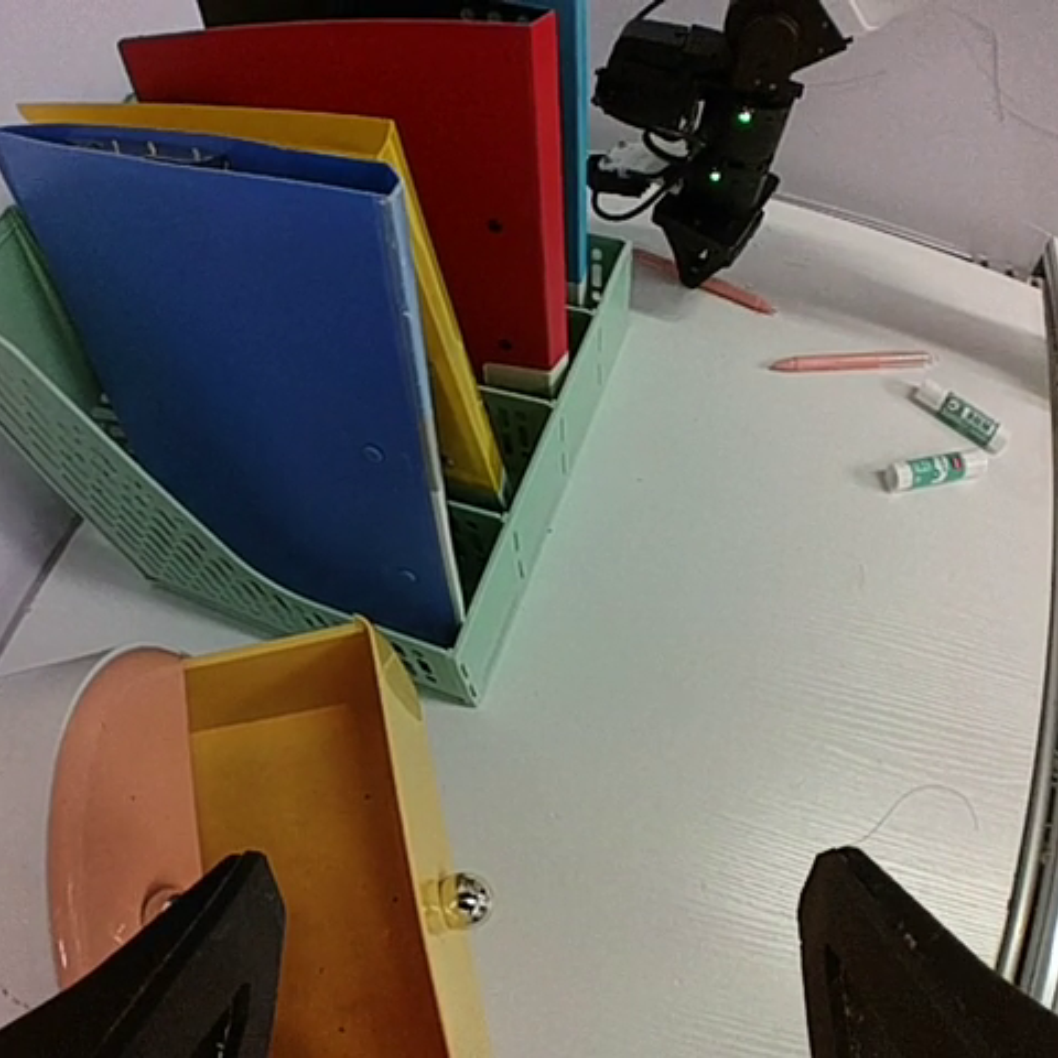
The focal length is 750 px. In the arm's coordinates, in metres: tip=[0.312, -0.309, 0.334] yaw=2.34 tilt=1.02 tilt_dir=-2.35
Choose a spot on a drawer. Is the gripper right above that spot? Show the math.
Drawer: at (296, 838)
Where the gripper would land: (565, 940)
Gap right in the image ~ -0.118 m
Gap up in the image ~ 0.039 m
Image right, in the arm's axes = (cos(yaw), sin(yaw)) = (cos(2.34), sin(2.34)) = (-0.696, 0.718)
Image up, in the arm's axes = (-sin(yaw), cos(yaw)) = (-0.718, -0.696)
Move = gap right * image right + gap up * image up = -0.118 * (-0.696, 0.718) + 0.039 * (-0.718, -0.696) = (0.054, -0.112) m
Target = tip + move = (0.312, -0.309) + (0.054, -0.112) = (0.366, -0.421) m
Length of the move = sqrt(0.054**2 + (-0.112)**2) = 0.124 m
Lined up (within 0.02 m)? 0.124 >= 0.02, so no
